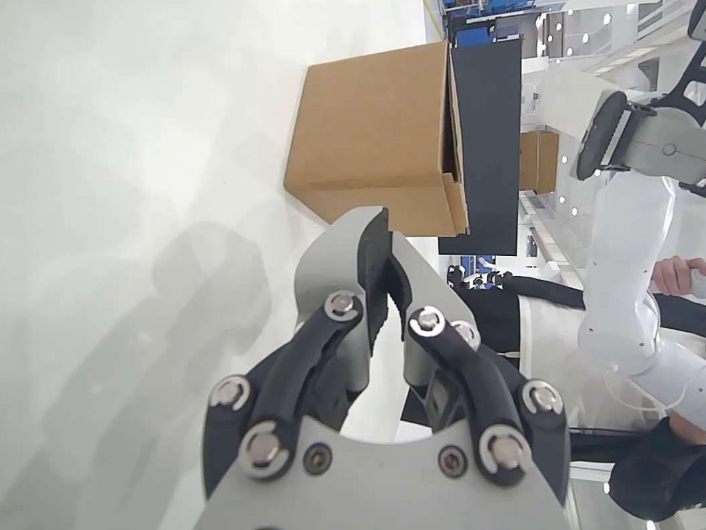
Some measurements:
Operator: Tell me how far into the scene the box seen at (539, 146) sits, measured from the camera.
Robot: 112.6 centimeters
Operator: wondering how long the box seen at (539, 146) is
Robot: 22.3 centimeters
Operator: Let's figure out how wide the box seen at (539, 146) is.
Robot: 13.0 centimeters
